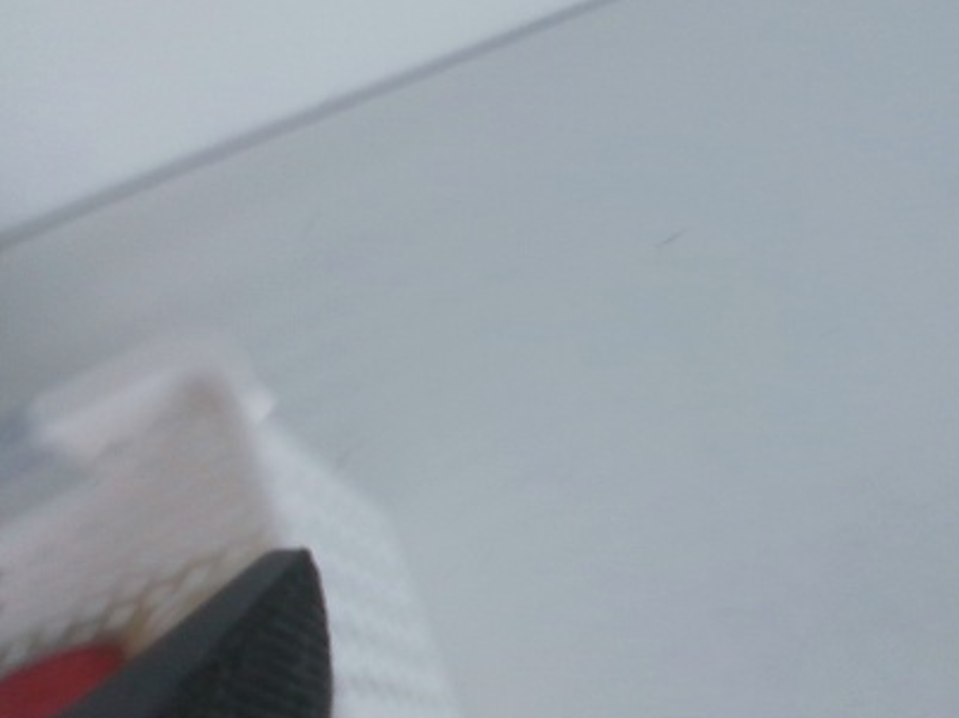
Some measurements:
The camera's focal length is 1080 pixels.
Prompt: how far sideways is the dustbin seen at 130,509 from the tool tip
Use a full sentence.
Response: The lateral offset of the dustbin seen at 130,509 from the gripper fingertips is 151 mm left.

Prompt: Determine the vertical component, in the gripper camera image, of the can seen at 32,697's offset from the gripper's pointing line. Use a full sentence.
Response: Seen from the wrist camera, the can seen at 32,697 sits off the gripper axis vertically, at 167 mm down.

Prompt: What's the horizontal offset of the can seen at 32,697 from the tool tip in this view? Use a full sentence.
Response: To line the gripper up with the can seen at 32,697, it needs to move 202 mm left.

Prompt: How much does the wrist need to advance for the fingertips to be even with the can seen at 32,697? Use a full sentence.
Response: The gripper's remaining advance to be level with the can seen at 32,697 is 195 mm.

